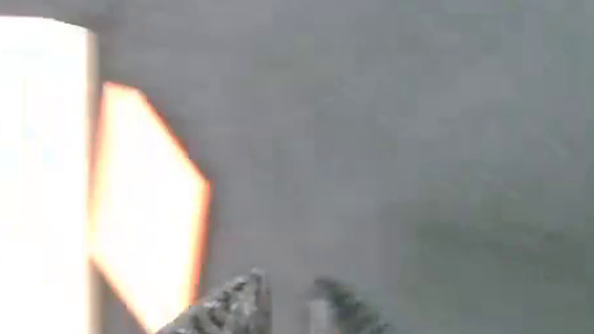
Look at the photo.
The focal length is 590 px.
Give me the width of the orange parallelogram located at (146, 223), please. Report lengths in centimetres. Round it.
4 centimetres

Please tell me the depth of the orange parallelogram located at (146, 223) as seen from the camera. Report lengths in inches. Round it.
7 inches

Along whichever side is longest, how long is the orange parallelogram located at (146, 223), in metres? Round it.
0.06 metres

